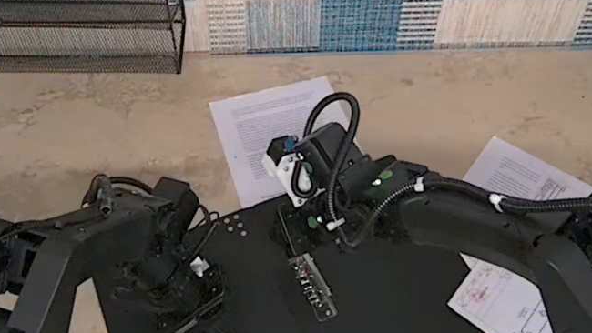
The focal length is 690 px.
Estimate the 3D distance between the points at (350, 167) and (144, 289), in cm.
28.0
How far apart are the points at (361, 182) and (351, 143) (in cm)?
4.5
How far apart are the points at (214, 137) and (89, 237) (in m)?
0.555
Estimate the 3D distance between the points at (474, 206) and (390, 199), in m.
0.092
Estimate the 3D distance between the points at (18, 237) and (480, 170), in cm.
73.7
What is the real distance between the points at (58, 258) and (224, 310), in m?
0.348
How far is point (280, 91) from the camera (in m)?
1.199
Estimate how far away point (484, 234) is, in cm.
60.4
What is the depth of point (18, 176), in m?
1.084
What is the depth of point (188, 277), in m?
0.820
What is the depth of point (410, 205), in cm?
67.0
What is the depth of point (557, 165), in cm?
108.1
